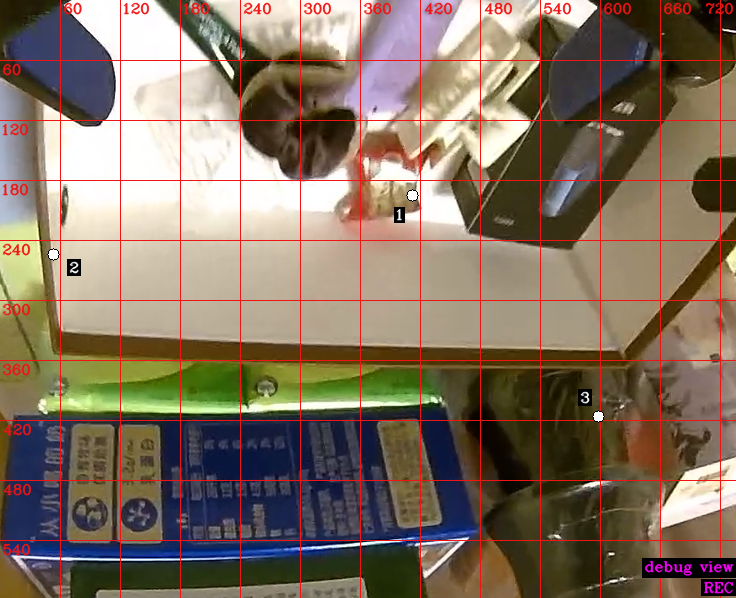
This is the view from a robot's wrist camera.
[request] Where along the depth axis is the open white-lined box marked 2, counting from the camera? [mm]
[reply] 271 millimeters
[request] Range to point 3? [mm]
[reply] 427 millimeters
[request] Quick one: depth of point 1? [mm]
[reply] 390 millimeters
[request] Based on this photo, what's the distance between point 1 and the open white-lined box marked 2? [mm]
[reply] 208 millimeters
